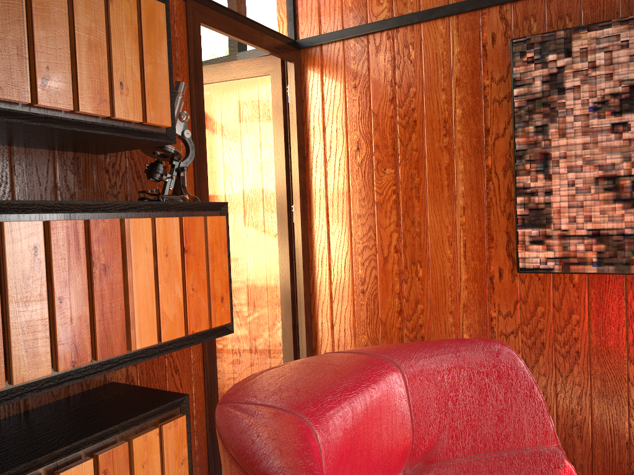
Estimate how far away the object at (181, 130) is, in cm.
155.3
